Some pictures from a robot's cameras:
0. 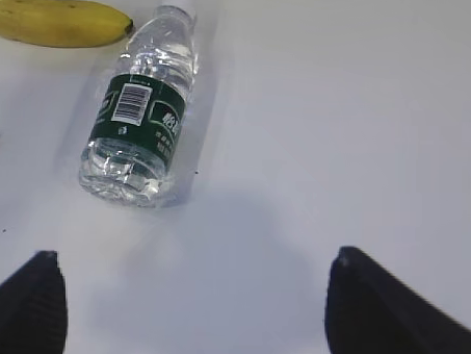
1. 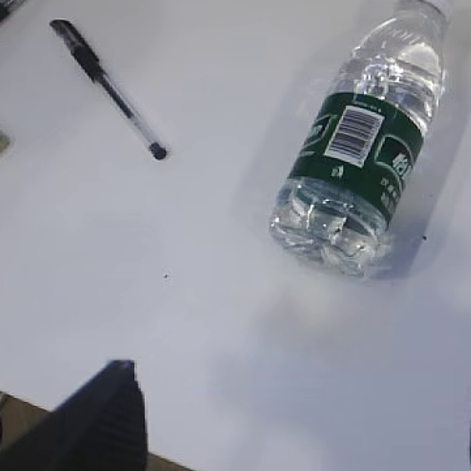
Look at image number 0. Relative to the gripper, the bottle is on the left.
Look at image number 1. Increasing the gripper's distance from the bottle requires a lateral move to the left.
